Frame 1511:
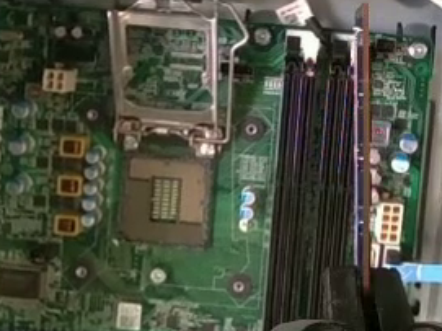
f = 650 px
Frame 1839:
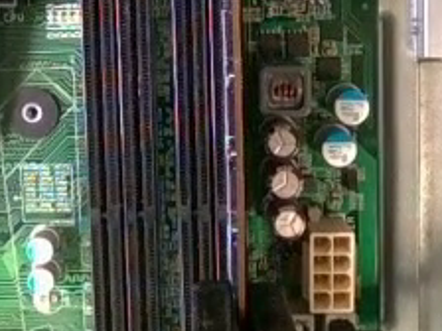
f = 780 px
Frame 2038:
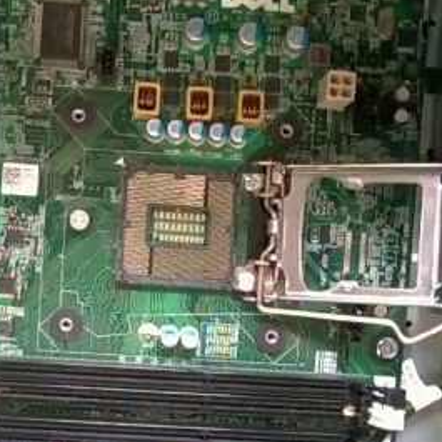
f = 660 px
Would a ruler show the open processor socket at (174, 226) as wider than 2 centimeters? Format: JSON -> {"estimate": true}
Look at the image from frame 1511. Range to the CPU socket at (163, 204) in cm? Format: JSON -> {"estimate_cm": 30.4}
